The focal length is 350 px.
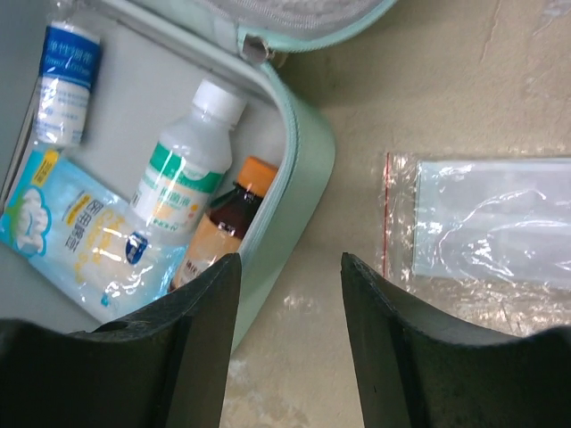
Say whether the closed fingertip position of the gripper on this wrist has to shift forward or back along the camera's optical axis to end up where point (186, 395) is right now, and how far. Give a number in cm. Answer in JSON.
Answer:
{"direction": "back", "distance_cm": 7.3}

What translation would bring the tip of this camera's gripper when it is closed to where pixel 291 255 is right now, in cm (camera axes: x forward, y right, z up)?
(8.3, 0.1, -0.6)

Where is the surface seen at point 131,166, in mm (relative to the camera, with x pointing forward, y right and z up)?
(265, -122, 41)

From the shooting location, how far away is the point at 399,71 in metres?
0.205

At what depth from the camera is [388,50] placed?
206 mm

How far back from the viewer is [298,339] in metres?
0.238

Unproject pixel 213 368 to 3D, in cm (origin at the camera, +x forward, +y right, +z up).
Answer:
(10.1, -2.3, -4.3)

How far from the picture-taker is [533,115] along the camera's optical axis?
0.611 feet

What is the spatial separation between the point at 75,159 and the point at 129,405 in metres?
0.275

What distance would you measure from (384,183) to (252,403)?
0.183 meters

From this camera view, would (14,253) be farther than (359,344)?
Yes

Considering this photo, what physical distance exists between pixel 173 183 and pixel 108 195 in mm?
92

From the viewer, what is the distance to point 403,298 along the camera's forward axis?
0.095m

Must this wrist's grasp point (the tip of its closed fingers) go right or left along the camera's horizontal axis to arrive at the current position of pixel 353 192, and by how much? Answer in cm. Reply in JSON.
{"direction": "right", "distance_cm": 3.9}

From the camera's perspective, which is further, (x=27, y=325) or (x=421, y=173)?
(x=421, y=173)

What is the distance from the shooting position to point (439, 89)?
7.84 inches

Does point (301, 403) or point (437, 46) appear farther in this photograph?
point (301, 403)

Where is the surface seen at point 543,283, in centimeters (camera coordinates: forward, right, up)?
(18.9, 13.7, -3.5)

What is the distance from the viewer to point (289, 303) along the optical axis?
23.5 centimetres

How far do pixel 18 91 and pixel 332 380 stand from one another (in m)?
0.293

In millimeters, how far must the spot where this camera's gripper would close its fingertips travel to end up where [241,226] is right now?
51

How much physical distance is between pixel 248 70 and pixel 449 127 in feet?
0.389

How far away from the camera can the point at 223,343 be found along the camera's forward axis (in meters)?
0.115

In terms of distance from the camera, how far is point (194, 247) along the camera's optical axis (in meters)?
0.202

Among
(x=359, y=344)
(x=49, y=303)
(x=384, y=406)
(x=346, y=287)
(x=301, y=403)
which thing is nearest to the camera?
(x=384, y=406)

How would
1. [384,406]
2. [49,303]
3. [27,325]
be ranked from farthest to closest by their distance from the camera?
[49,303], [384,406], [27,325]

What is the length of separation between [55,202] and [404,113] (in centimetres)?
25.8
